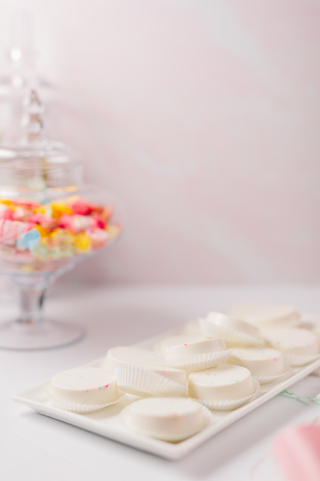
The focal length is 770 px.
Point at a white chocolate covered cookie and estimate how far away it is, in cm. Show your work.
Position in the image: (166, 417)
Opposite edges: (122, 416), (207, 419)
Size in pixels = √((207 − 122)² + (419 − 416)²) = 85 px
Real size ≈ 5.1 cm
Distance = focal length × real size ÷ size in pixels = 770 × 5.1 ÷ 85 = 46.2 cm
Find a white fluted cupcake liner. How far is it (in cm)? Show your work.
Position in the image: (170, 435)
Opposite edges: (127, 426), (212, 421)
Size in pixels = √((212 − 127)² + (426 − 421)²) = 85 px
Real size ≈ 5.2 cm
Distance = focal length × real size ÷ size in pixels = 770 × 5.2 ÷ 85 = 47.1 cm
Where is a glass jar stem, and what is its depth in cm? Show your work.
Position in the image: (32, 299)
Opposite edges: (29, 324), (34, 278)
Size in pixels = √((34 − 29)² + (324 − 278)²) = 46 px
Real size ≈ 4.2 cm
Distance = focal length × real size ÷ size in pixels = 770 × 4.2 ÷ 46 = 70.3 cm
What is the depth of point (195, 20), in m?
0.862
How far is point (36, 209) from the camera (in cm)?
63.2
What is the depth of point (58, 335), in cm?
68.5
